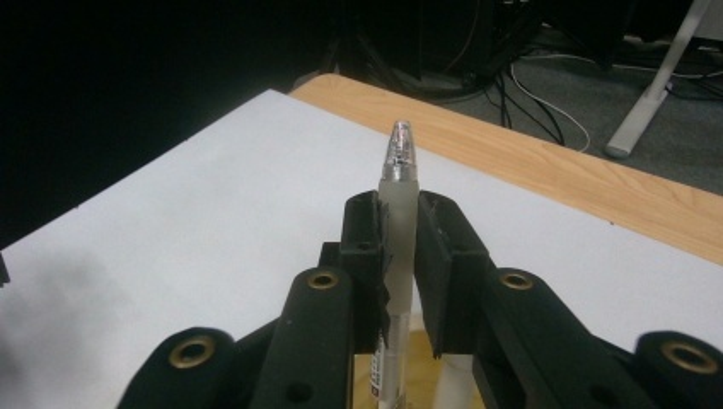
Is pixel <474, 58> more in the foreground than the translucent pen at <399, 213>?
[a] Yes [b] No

[b]

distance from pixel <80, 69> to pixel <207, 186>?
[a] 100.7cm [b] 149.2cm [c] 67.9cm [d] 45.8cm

[d]

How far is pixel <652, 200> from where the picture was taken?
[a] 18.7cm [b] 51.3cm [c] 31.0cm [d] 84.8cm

[c]

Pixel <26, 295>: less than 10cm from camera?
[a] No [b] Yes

[a]

